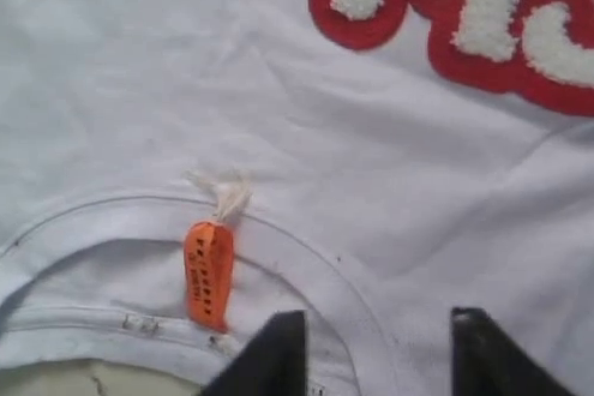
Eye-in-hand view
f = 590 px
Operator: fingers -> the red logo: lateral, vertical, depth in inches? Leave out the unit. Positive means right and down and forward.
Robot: [2, -2, 5]
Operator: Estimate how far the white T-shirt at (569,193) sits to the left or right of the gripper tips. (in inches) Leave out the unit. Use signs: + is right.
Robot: 3
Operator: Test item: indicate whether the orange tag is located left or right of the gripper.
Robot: left
